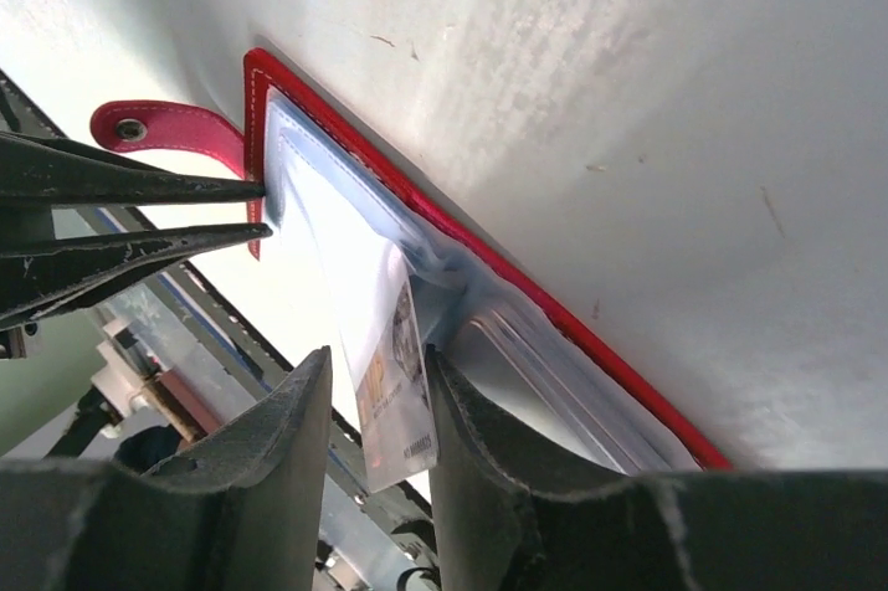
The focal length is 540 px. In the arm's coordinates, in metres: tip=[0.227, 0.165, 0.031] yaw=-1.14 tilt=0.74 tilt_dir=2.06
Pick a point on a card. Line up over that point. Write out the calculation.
Card: pixel (394, 385)
Spot straight below the gripper: (388, 347)
Gap right in the picture ≈ 0.007 m
Gap up in the picture ≈ -0.007 m
Picture right, in the arm's axes = (cos(yaw), sin(yaw)) = (cos(-1.14), sin(-1.14)) = (0.418, -0.909)
Picture up, in the arm's axes = (-sin(yaw), cos(yaw)) = (0.909, 0.418)
Move = gap right × picture right + gap up × picture up = 0.007 × (0.418, -0.909) + (-0.007) × (0.909, 0.418) = (-0.003, -0.009) m
Goal = tip + move = (0.227, 0.165) + (-0.003, -0.009) = (0.224, 0.156) m
Distance to move = √((-0.003)² + (-0.009)²) = 0.009 m
Lined up to begin with (within 0.02 m)? 0.009 < 0.02, so yes
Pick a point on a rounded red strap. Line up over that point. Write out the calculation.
Rounded red strap: pixel (168, 124)
Spot straight below the gripper: (388, 347)
Gap right in the picture ≈ -0.105 m
Gap up in the picture ≈ 0.022 m
Picture right, in the arm's axes = (cos(yaw), sin(yaw)) = (cos(-1.14), sin(-1.14)) = (0.418, -0.909)
Picture up, in the arm's axes = (-sin(yaw), cos(yaw)) = (0.909, 0.418)
Move = gap right × picture right + gap up × picture up = -0.105 × (0.418, -0.909) + 0.022 × (0.909, 0.418) = (-0.024, 0.105) m
Goal = tip + move = (0.227, 0.165) + (-0.024, 0.105) = (0.203, 0.270) m
Distance to move = √((-0.024)² + 0.105²) = 0.108 m
Lined up to begin with (within 0.02 m)? 0.108 ≥ 0.02, so no
